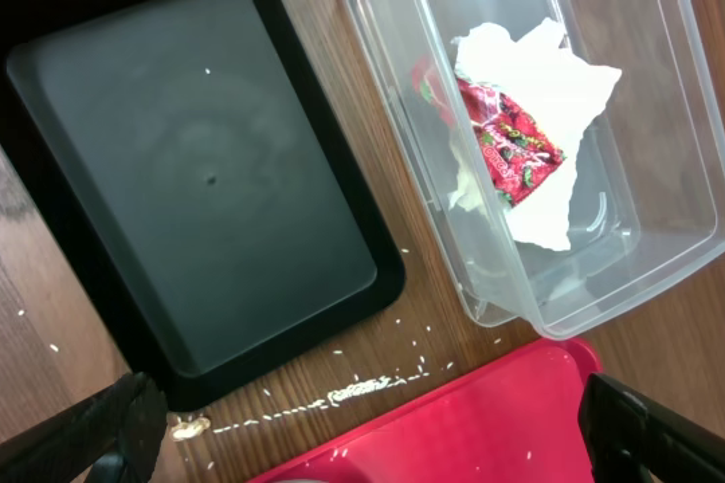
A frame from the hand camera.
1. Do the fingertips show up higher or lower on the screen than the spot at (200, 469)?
higher
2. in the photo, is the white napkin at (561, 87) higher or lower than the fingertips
higher
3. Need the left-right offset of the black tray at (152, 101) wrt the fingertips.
15.2cm to the left
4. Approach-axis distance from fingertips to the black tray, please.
~24.0cm
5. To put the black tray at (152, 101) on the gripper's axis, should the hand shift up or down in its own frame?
up
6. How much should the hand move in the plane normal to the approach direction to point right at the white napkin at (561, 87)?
14.8cm to the right, 3.2cm up
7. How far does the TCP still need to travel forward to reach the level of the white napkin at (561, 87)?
~28.7cm
